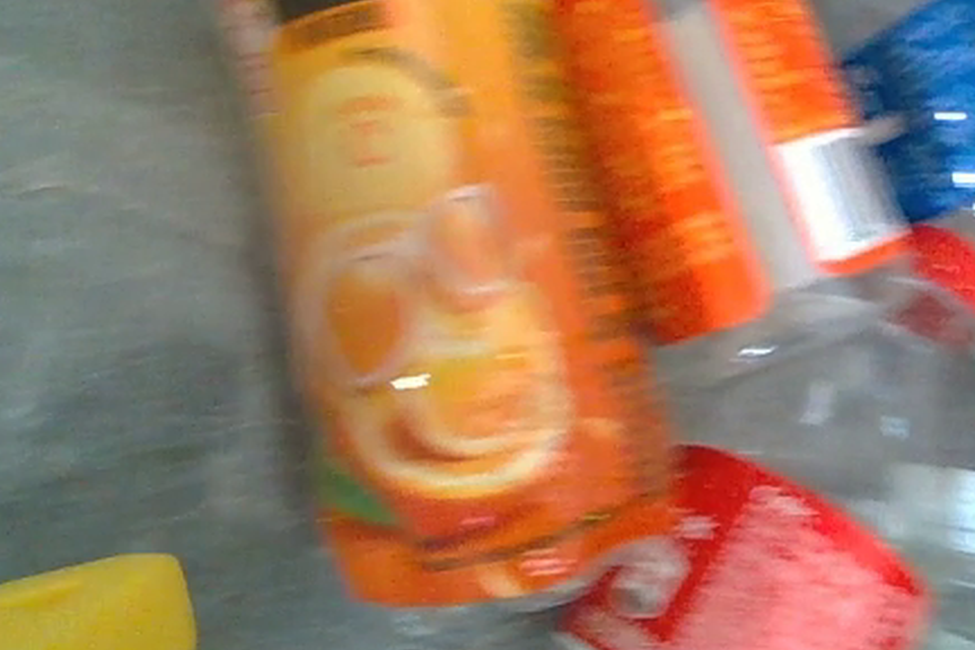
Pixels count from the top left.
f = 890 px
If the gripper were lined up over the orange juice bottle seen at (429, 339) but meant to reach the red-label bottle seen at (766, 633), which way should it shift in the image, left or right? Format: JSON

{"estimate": "right"}

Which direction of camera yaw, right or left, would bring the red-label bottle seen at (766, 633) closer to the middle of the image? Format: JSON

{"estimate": "right"}

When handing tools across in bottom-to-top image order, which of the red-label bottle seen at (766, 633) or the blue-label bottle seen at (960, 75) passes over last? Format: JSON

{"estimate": "the blue-label bottle"}

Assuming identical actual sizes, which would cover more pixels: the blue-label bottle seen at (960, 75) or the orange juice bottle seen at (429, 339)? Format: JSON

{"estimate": "the orange juice bottle"}

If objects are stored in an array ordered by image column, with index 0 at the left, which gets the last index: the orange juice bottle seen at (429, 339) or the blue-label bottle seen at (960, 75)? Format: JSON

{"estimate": "the blue-label bottle"}

